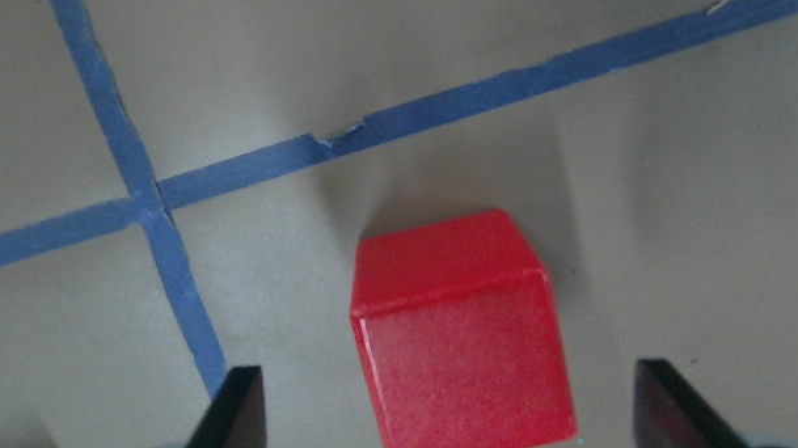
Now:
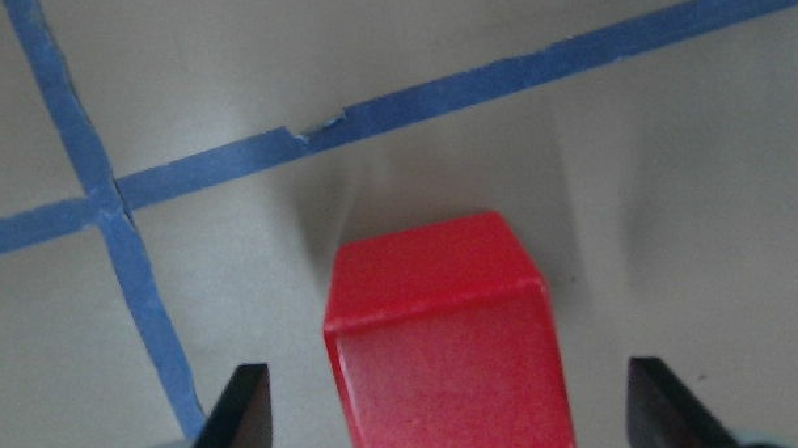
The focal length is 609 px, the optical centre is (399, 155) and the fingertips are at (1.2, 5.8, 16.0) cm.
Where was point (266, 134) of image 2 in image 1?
[293, 140]
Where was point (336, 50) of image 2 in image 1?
[356, 64]
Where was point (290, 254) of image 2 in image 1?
[315, 249]
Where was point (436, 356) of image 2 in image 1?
[450, 337]
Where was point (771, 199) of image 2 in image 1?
[756, 197]
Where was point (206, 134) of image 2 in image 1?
[239, 140]
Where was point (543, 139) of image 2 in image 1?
[545, 143]
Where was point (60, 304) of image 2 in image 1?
[106, 296]
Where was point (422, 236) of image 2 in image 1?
[436, 232]
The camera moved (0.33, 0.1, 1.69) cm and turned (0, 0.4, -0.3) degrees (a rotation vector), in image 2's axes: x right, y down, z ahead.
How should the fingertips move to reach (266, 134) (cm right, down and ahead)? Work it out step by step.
Same point in image 1: (293, 140)
Lens distortion: small
Corrected for the turn = (293, 140) rotated by (0, -0.4, 0.3) degrees = (289, 139)
Shift in x = 289 − 266 = 23 px
Pixels from centre = 289 − 399 = -110 px
Depth = (focal length × move right − pixels from centre × move ahead) ÷ shift = (609 × 0.33 − (-110) × 1.69) ÷ 23 = (200.97 − (-185.9)) ÷ 23 = 386.87 ÷ 23 = 16.8 cm
Right of the camera = (x − centre x) × depth ÷ focal length = (266 − 399) × 16.8 ÷ 609 = -3.7 cm
Down from the camera = (y − centre y) × depth ÷ focal length = (134 − 155) × 16.8 ÷ 609 = -0.6 cm
Offset = (right, down, depth) − fingertips = (-3.7, -0.6, 16.8) − (1.2, 5.8, 16.0) = (-4.9, -6.4, 0.8) cm
Between the fingers? no
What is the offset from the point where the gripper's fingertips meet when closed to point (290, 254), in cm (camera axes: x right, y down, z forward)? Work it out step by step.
Same point in image 1: (315, 249)
Lens distortion: small
Corrected for the turn = (315, 249) rotated by (0, -0.4, 0.3) degrees = (310, 249)
Shift in x = 310 − 290 = 20 px
Pixels from centre = 310 − 399 = -89 px
Depth = (focal length × move right − pixels from centre × move ahead) ÷ shift = (609 × 0.33 − (-89) × 1.69) ÷ 20 = (200.97 − (-150.41)) ÷ 20 = 351.38 ÷ 20 = 17.6 cm
Right of the camera = (x − centre x) × depth ÷ focal length = (290 − 399) × 17.6 ÷ 609 = -3.2 cm
Down from the camera = (y − centre y) × depth ÷ focal length = (254 − 155) × 17.6 ÷ 609 = 2.9 cm
Offset = (right, down, depth) − fingertips = (-3.2, 2.9, 17.6) − (1.2, 5.8, 16.0) = (-4.4, -2.9, 1.6) cm
Between the fingers? no
